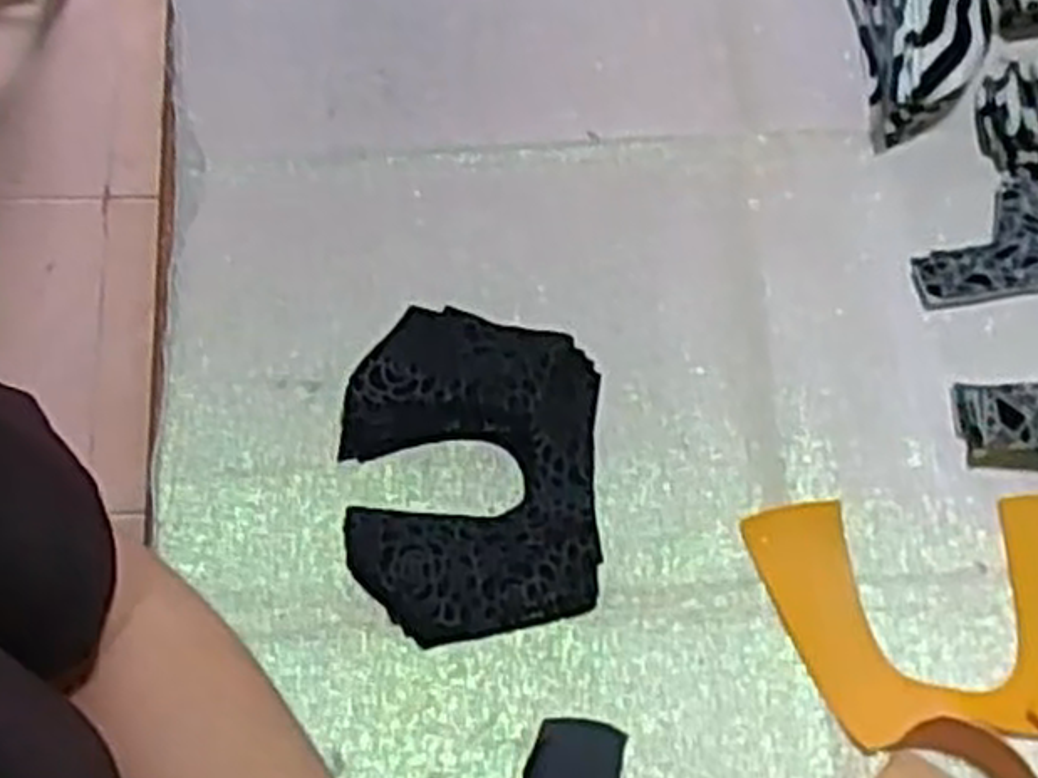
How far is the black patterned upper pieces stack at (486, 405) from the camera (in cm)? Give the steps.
Opposite edges: (449, 307), (449, 646)
Physical span ≈ 16.9 cm
Apparent span = 646 - 307 = 339 px
Focal length ≈ 1260 px
Depth = focal length * physical span / apparent span = 1260 * 16.9 / 339 = 62.8 cm
